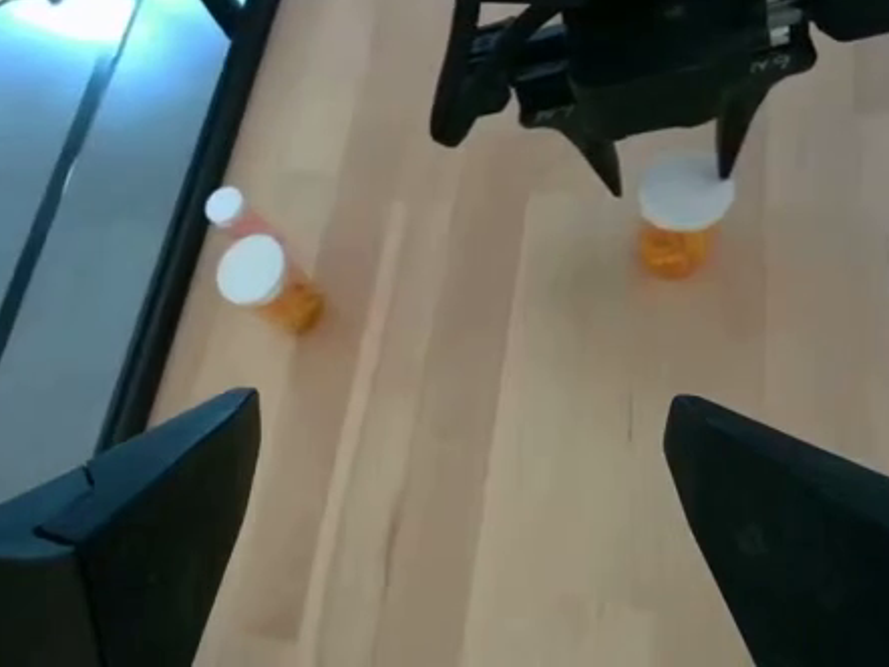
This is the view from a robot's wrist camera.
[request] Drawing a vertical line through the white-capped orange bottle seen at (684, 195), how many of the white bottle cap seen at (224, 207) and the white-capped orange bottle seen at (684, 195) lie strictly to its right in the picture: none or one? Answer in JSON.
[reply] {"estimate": "none"}
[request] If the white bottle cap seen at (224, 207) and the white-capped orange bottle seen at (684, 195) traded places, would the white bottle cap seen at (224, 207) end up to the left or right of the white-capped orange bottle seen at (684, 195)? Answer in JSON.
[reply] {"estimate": "right"}
